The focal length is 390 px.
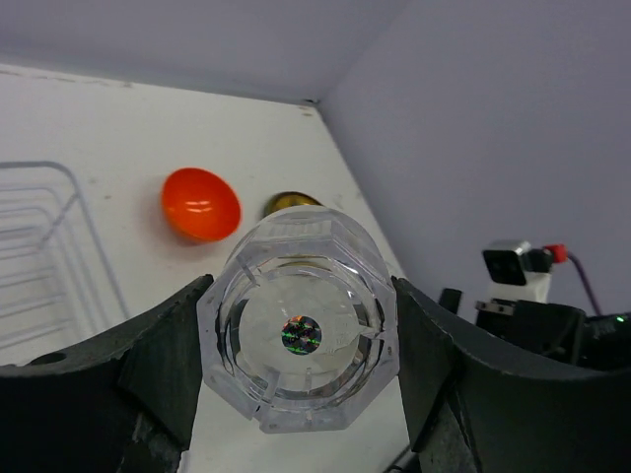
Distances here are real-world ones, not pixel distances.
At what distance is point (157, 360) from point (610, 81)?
2.485ft

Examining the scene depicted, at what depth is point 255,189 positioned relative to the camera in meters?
0.668

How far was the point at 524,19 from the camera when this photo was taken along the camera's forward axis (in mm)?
658

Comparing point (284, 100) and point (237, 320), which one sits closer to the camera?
point (237, 320)

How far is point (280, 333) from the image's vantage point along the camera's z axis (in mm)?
127

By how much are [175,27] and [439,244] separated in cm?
63.1

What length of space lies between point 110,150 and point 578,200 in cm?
74.1

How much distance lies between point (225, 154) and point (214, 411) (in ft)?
1.346

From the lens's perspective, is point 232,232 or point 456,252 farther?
point 456,252

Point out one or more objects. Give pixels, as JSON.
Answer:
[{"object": "raised glass", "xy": [301, 336]}]

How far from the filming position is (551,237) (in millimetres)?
682

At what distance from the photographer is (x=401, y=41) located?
80.8cm

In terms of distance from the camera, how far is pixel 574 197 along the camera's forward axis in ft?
2.133

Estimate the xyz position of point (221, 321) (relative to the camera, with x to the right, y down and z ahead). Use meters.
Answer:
(-0.033, 0.027, 0.128)

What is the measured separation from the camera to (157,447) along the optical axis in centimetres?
9.4

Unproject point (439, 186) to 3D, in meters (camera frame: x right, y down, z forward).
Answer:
(0.246, -0.111, 0.803)

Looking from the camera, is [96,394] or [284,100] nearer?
[96,394]

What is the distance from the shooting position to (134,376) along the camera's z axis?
0.080 metres
